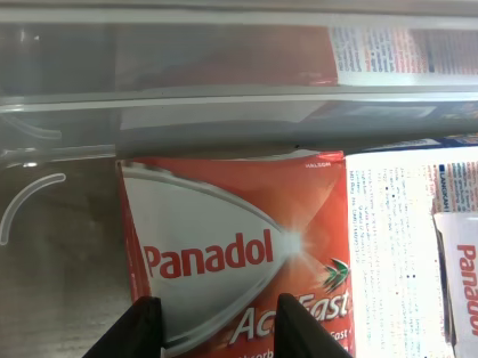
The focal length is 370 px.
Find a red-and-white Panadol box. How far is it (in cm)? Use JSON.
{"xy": [237, 224], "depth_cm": 10.0}
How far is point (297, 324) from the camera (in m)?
0.075
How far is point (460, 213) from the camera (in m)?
0.122
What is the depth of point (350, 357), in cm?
6.3
